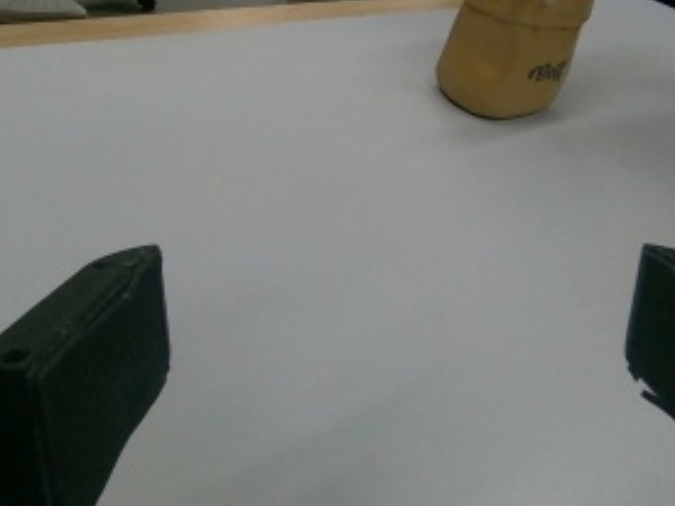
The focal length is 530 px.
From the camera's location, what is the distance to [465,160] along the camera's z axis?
29.5 cm

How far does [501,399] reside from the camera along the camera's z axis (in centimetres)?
18.3

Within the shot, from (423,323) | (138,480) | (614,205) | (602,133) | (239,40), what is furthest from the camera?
(239,40)

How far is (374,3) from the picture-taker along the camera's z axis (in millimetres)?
548

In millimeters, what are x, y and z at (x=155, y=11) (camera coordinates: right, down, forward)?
(-689, -917, 1989)

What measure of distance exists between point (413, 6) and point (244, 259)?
440mm

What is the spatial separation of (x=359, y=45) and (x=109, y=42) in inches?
7.01

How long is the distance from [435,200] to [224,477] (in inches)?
6.49

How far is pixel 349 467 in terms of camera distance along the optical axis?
0.16 m

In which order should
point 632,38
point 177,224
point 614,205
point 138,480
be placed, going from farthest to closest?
point 632,38 → point 614,205 → point 177,224 → point 138,480

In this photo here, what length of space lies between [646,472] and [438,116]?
0.23 metres

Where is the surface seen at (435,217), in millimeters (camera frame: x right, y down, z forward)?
(47, -17, 254)

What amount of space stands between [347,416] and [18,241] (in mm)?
147

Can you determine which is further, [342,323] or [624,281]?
[624,281]

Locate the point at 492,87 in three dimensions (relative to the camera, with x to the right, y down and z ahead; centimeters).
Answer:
(9.4, -10.0, 31.9)

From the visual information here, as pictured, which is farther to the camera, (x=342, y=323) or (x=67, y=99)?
(x=67, y=99)

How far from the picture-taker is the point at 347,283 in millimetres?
215

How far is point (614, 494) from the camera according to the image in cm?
16.2

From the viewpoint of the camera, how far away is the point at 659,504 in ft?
0.53

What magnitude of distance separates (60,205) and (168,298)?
7.6 centimetres

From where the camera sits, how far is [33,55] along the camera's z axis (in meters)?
0.33

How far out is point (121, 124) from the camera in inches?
11.09

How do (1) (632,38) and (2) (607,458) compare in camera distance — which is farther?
(1) (632,38)
